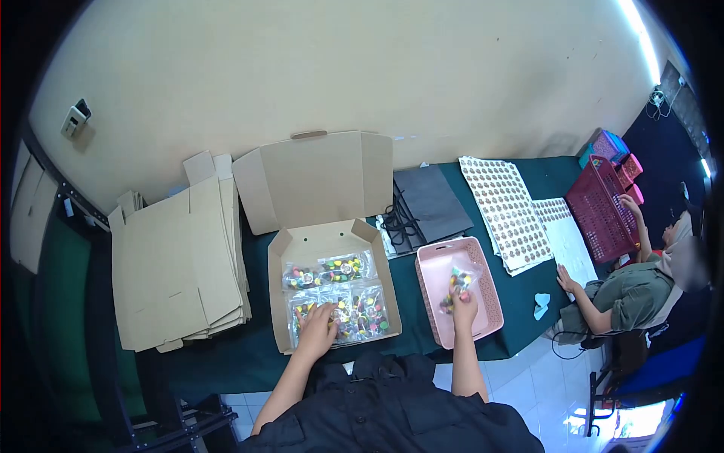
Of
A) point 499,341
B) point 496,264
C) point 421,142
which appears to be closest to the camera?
point 499,341

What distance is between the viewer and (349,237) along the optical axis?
2.529 ft

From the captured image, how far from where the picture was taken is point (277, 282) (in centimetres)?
62.8

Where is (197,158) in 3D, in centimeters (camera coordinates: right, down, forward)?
(-48.3, -20.6, 50.8)

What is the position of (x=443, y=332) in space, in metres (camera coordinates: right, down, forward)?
(0.241, 0.319, 0.639)

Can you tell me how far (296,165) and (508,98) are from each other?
2.683 ft

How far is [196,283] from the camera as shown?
398 mm

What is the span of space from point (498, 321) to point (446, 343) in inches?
7.57

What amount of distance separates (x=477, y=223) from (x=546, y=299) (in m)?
0.43

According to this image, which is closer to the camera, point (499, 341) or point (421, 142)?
point (499, 341)

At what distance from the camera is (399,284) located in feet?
2.34

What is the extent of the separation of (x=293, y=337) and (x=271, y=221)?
37.4cm

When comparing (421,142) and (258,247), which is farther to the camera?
(421,142)

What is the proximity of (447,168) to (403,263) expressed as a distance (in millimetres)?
456

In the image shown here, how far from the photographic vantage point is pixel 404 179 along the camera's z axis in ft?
2.73

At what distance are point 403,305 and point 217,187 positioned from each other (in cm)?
64.3

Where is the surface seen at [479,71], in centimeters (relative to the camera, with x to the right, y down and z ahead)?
(40.2, -56.2, 60.3)

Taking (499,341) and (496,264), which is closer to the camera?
(499,341)

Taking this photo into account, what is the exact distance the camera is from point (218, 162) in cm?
54.3

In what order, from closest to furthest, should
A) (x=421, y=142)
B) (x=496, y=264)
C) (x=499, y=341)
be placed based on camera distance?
(x=499, y=341) → (x=496, y=264) → (x=421, y=142)

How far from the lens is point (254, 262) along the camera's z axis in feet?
2.29

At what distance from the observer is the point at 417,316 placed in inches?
26.34

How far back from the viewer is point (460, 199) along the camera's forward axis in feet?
2.73
